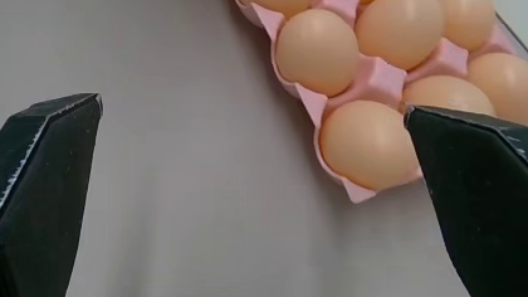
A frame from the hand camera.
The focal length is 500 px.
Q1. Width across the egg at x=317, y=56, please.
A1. That'd be about 3.9 centimetres.

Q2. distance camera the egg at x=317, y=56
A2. Depth: 22.2 centimetres.

